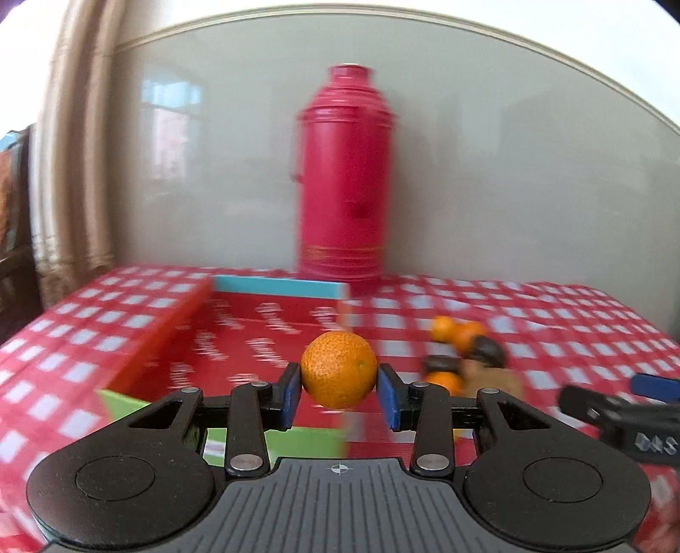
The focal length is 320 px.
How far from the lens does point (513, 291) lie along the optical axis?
54.2 cm

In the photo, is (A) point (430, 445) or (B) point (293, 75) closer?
(A) point (430, 445)

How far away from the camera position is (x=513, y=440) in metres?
0.063

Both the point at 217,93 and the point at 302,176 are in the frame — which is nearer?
the point at 302,176

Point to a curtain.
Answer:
[72, 170]

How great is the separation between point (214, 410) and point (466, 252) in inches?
23.86

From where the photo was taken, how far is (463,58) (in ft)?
1.519

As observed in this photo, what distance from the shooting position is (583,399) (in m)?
0.131

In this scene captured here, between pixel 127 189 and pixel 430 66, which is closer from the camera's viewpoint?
pixel 430 66

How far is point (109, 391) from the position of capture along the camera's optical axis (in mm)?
167

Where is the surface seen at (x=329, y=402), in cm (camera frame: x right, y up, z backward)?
(-0.4, -4.5, -12.5)

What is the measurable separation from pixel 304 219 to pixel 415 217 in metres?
0.231

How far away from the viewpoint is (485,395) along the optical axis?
92mm

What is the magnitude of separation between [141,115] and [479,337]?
2.478 ft

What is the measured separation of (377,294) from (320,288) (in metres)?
0.147

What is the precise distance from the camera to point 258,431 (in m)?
0.073

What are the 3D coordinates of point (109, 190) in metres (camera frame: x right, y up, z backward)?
(-0.542, 0.242, -0.572)

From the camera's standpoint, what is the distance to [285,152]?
0.549 metres

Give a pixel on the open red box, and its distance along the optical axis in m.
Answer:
(255,340), 0.350 m
